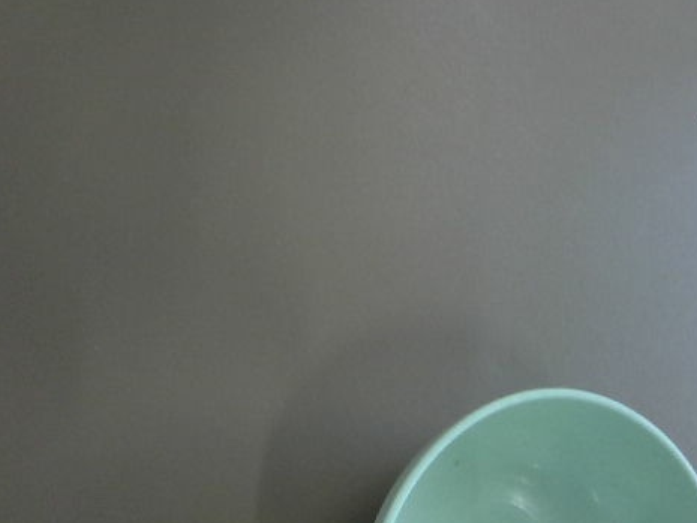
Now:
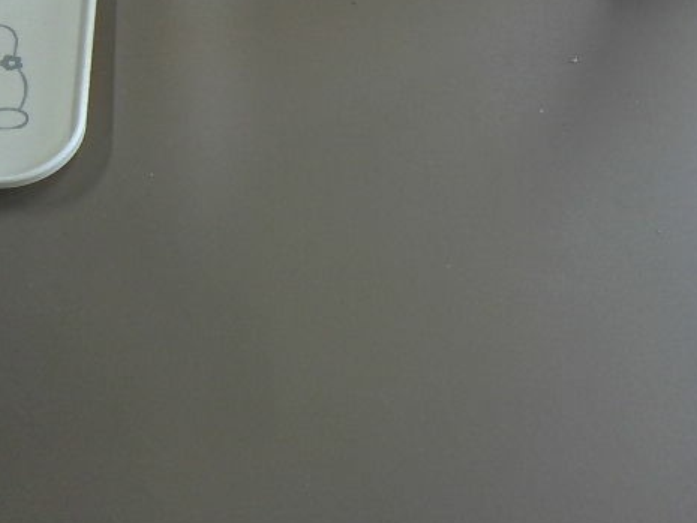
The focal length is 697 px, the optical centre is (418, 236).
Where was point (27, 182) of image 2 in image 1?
out of view
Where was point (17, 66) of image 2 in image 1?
out of view
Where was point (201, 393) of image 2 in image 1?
out of view
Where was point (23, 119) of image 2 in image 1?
out of view
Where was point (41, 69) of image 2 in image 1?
out of view
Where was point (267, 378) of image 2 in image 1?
out of view
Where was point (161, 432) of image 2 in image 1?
out of view
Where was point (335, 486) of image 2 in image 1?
out of view
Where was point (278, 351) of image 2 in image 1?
out of view
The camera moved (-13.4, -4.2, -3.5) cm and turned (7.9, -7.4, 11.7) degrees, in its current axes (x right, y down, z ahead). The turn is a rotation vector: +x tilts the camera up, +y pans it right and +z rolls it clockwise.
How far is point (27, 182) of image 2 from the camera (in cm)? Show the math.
Match in image 1: out of view, so can't triangulate
Estimated depth ≈ 31.7 cm
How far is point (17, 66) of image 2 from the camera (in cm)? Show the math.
Match in image 1: out of view, so can't triangulate
Estimated depth ≈ 34.8 cm
